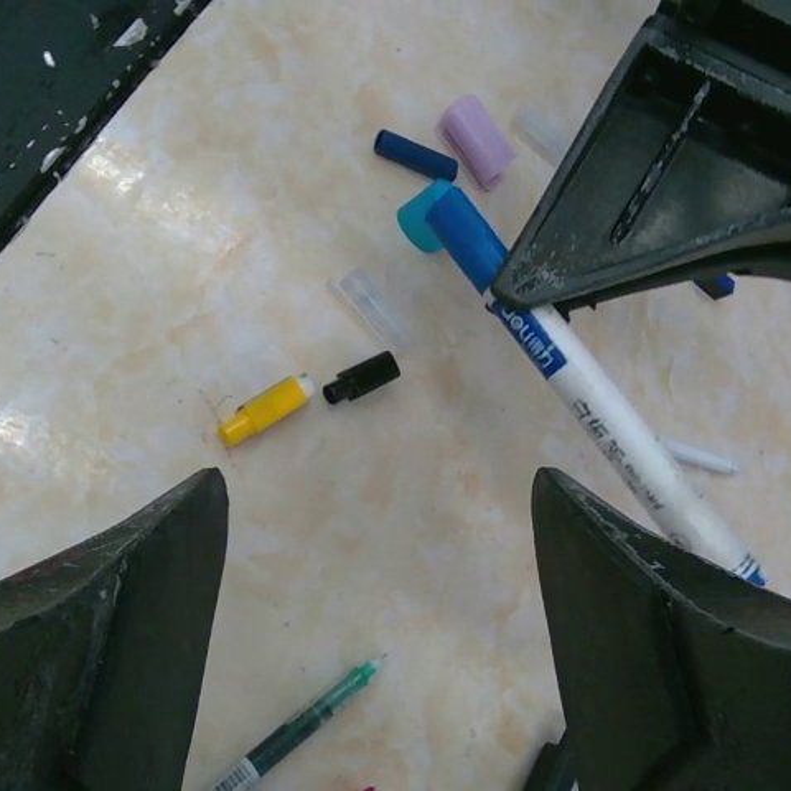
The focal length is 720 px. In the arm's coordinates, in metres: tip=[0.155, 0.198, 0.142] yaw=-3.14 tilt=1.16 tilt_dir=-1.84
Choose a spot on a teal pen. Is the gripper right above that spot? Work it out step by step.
Teal pen: at (287, 737)
Where the gripper would land: (191, 523)
Gap right in the image ~ 0.038 m
Gap up in the image ~ -0.076 m
Image right, in the arm's axes = (cos(yaw), sin(yaw)) = (cos(-3.14), sin(-3.14)) = (-1.000, -0.002)
Image up, in the arm's axes = (-sin(yaw), cos(yaw)) = (0.002, -1.000)
Move = gap right * image right + gap up * image up = 0.038 * (-1.000, -0.002) + (-0.076) * (0.002, -1.000) = (-0.038, 0.076) m
New position = tip + move = (0.155, 0.198) + (-0.038, 0.076) = (0.117, 0.274) m
Distance to move = sqrt((-0.038)**2 + 0.076**2) = 0.085 m
Lined up (within 0.02 m)? 0.085 >= 0.02, so no
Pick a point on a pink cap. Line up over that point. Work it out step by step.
Pink cap: at (477, 139)
Where the gripper would land: (191, 523)
Gap right in the image ~ 0.121 m
Gap up in the image ~ 0.187 m
Image right, in the arm's axes = (cos(yaw), sin(yaw)) = (cos(-3.14), sin(-3.14)) = (-1.000, -0.002)
Image up, in the arm's axes = (-sin(yaw), cos(yaw)) = (0.002, -1.000)
Move = gap right * image right + gap up * image up = 0.121 * (-1.000, -0.002) + 0.187 * (0.002, -1.000) = (-0.121, -0.187) m
New position = tip + move = (0.155, 0.198) + (-0.121, -0.187) = (0.034, 0.011) m
Distance to move = sqrt((-0.121)**2 + (-0.187)**2) = 0.223 m
Lined up to begin with (within 0.02 m)? 0.223 >= 0.02, so no
